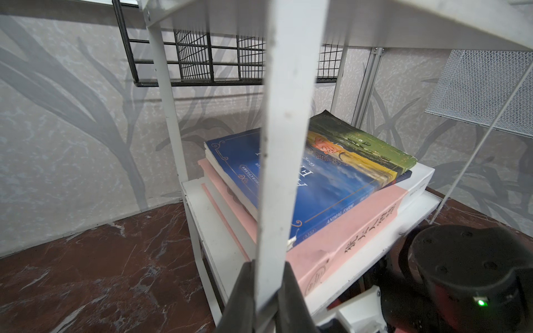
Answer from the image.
(1) Could you estimate how far the blue book at pixel <341, 177> is from the camera, in centimetres? Number only.
Solution: 18.6
(2) Along the approach direction, how far must the gripper still advance to reach the pink book at pixel <324, 251>, in centimetres? Number only.
Solution: 3.1
(3) Is the blue book at pixel <341, 177> to your left, gripper-wise? Write 1 for yes and 0 for no.
Solution: 0
(4) How big is the sideways gap from the hand to the pink book at pixel <324, 251>, and which way, in centimetres? Number only. Count right as positive.
Solution: 4.3
